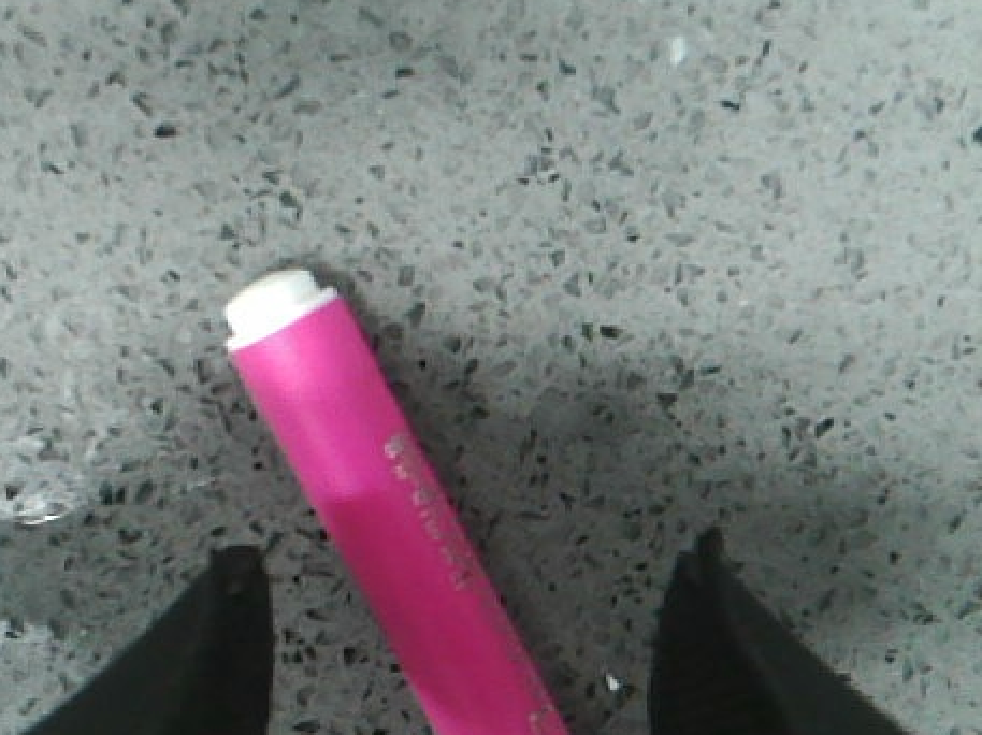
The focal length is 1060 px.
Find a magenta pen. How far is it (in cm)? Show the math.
Pixel: (297, 347)
Endpoints: (379, 619), (480, 566)
Span in pixels = sqrt((480 - 379)^2 + (619 - 566)^2) = 114 px
Physical span ≈ 1.4 cm
Distance = focal length * physical span / span in pixels = 1060 * 1.4 / 114 = 13.0 cm
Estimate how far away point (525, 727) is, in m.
0.13
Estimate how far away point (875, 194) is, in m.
0.15
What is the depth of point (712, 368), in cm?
14.7
